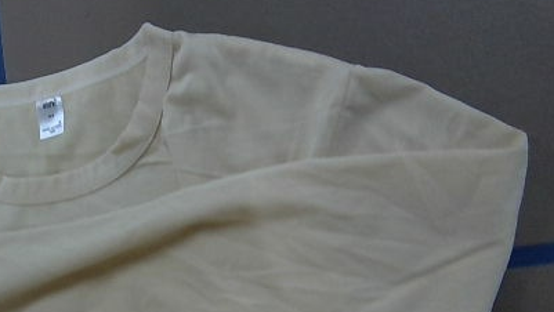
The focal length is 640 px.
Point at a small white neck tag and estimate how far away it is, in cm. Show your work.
Location: (50, 109)
Opposite edges: (48, 99), (52, 136)
Apparent span = √((52 - 48)² + (136 - 99)²) = 37 px
Real span ≈ 2.5 cm
Depth = focal length × real span / apparent span = 640 × 2.5 / 37 = 43.2 cm
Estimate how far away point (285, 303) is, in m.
0.353
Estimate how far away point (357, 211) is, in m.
0.334
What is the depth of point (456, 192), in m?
0.319
